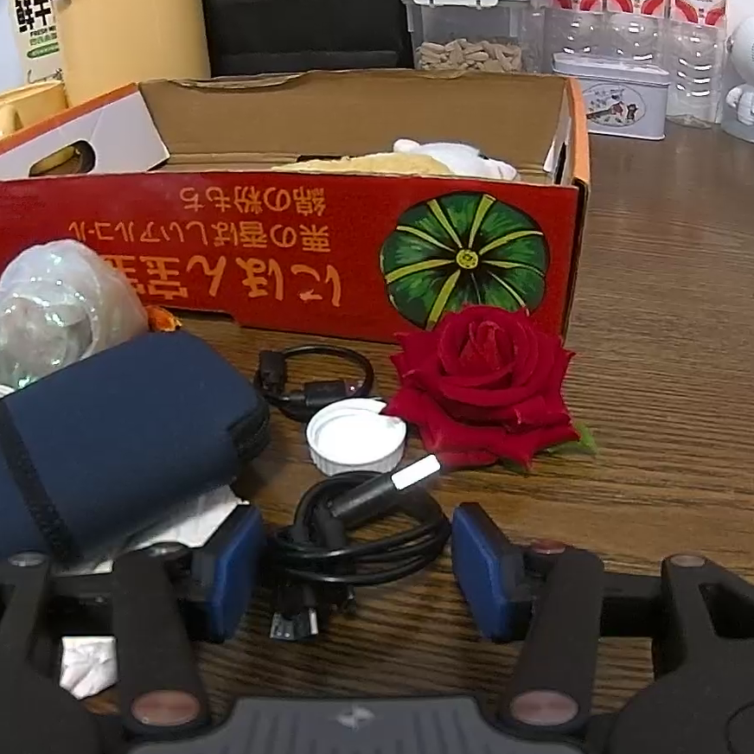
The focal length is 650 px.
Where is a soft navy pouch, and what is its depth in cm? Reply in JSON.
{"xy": [70, 463], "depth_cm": 14.8}
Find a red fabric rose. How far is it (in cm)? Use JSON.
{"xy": [478, 381], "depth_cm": 18.1}
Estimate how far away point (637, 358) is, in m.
0.234
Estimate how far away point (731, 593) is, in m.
0.074
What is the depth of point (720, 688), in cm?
5.3
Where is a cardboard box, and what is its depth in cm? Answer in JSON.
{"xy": [301, 252], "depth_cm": 23.2}
